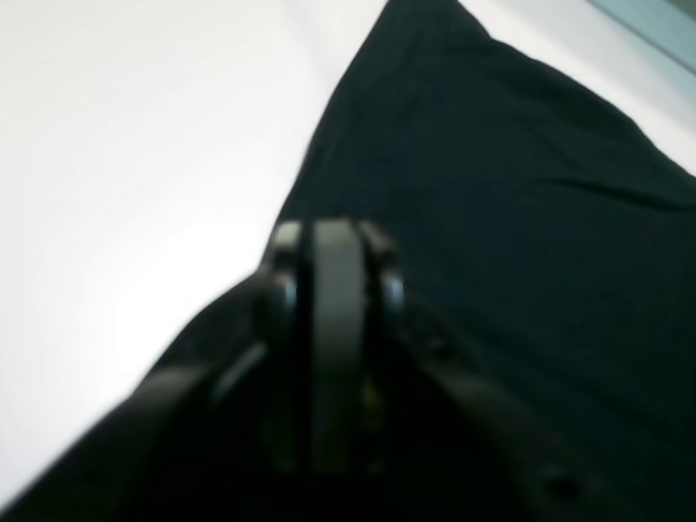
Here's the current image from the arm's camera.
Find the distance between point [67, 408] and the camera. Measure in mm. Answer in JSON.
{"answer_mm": 193}
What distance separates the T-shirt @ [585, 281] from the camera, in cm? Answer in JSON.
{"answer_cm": 31.4}
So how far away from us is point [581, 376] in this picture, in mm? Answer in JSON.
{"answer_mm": 283}
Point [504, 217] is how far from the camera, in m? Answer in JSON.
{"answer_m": 0.313}
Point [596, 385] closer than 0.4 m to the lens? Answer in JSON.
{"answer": true}
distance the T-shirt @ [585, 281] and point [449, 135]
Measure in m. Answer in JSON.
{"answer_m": 0.106}
